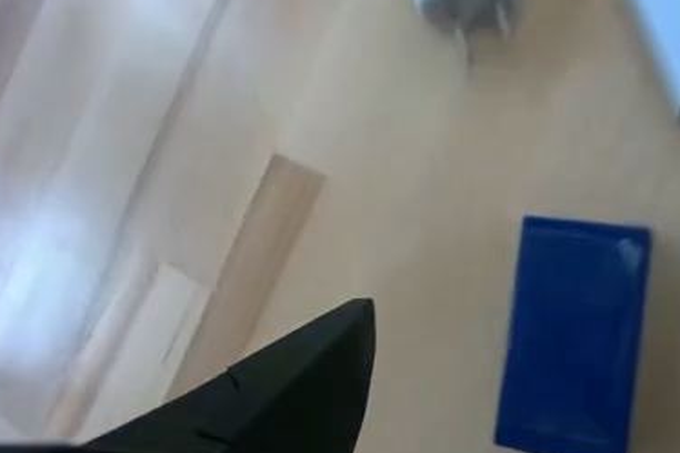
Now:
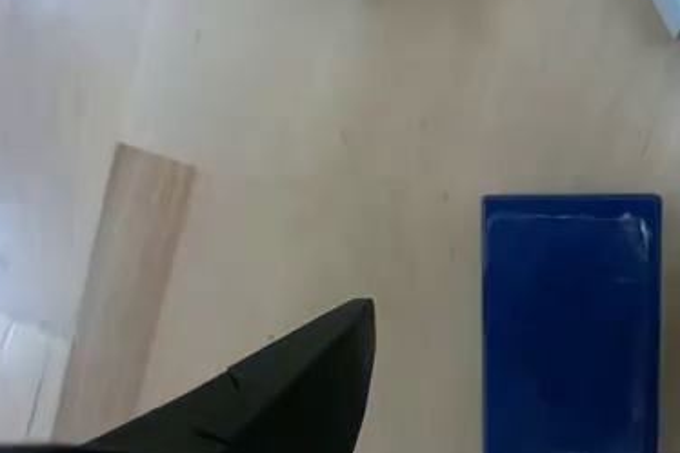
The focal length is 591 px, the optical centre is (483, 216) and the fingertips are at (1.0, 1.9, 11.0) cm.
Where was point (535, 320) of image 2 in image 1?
[548, 310]
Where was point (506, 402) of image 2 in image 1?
[519, 371]
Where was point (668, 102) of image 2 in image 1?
[673, 166]
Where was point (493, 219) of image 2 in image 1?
[527, 232]
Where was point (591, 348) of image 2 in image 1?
[587, 336]
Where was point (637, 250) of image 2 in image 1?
[628, 266]
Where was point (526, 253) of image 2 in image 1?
[549, 260]
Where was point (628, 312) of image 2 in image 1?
[617, 311]
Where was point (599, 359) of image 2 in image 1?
[592, 345]
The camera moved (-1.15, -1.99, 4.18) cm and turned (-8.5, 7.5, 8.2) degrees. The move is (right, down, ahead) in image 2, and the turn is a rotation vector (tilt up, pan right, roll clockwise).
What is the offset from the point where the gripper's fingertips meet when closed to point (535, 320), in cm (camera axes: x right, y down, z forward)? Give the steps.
In image 1: (548, 310)
Lens distortion: small
With the camera's turn undone = (548, 310) rotated by (8.5, -7.5, -8.2) degrees = (476, 217)
Parallax in y = 217 − 320 = -103 px
Pixels from centre = 217 − 216 = 1 px
Depth = (focal length × move down − pixels from centre × move ahead) / parallax = (591 × (-1.99) − 1 × 4.18) / (-103) = (-1176.09 − 4.18) / (-103) = -1180.27 / (-103) = 11.5 cm
Right of the camera = (x − centre x) × depth / focal length = (535 − 483) × 11.5 / 591 = 1.0 cm
Down from the camera = (y − centre y) × depth / focal length = (320 − 216) × 11.5 / 591 = 2.0 cm
From the fingertips = (right, down, depth) − fingertips = (1.0, 2.0, 11.5) − (1.0, 1.9, 11.0) = (0.0, 0.1, 0.5) cm
Is that point where the fingertips would close? yes
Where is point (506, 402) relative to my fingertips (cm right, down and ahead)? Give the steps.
In image 1: (519, 371)
Lens distortion: small
With the camera's turn undone = (519, 371) rotated by (8.5, -7.5, -8.2) degrees = (457, 279)
Parallax in y = 279 − 402 = -123 px
Pixels from centre = 279 − 216 = 63 px
Depth = (focal length × move down − pixels from centre × move ahead) / parallax = (591 × (-1.99) − 63 × 4.18) / (-123) = (-1176.09 − 263.34) / (-123) = -1439.43 / (-123) = 11.7 cm
Right of the camera = (x − centre x) × depth / focal length = (506 − 483) × 11.7 / 591 = 0.5 cm
Down from the camera = (y − centre y) × depth / focal length = (402 − 216) × 11.7 / 591 = 3.7 cm
From the fingertips = (right, down, depth) − fingertips = (0.5, 3.7, 11.7) − (1.0, 1.9, 11.0) = (-0.5, 1.8, 0.7) cm
Is that point where the fingertips would close? no
